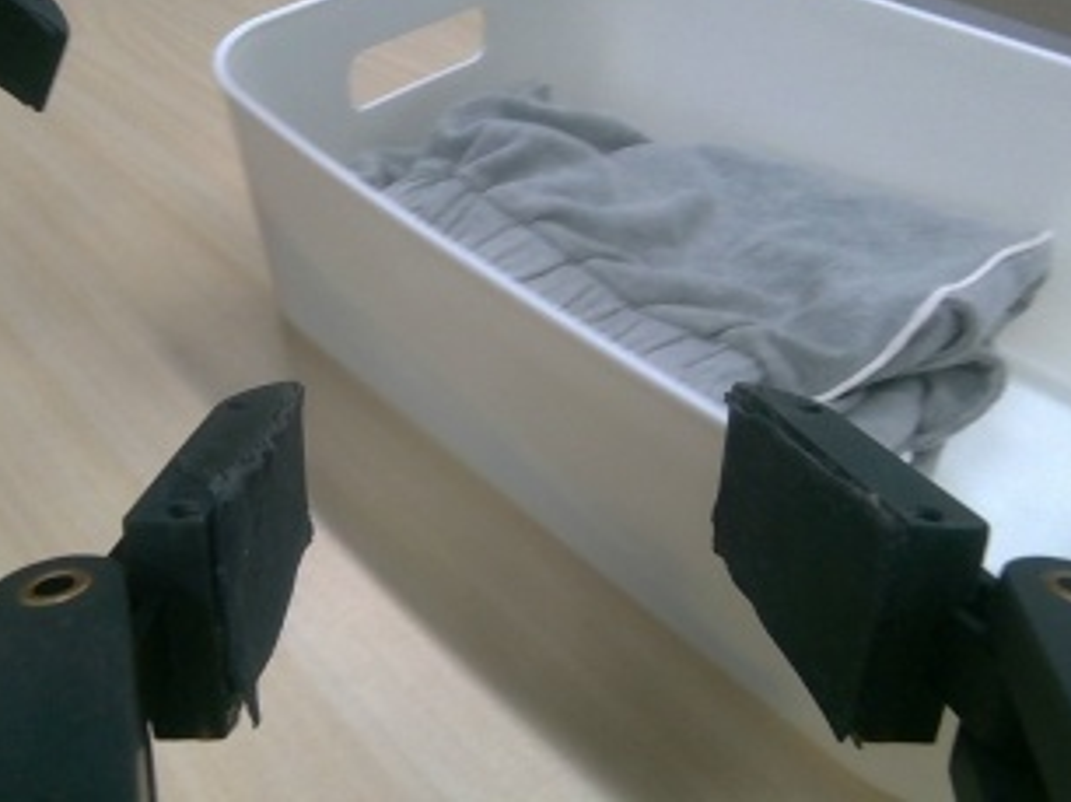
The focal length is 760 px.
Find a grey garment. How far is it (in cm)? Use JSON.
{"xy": [761, 271], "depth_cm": 25.7}
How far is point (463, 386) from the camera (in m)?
0.205
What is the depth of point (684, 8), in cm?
29.8
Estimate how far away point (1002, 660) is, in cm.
6.2
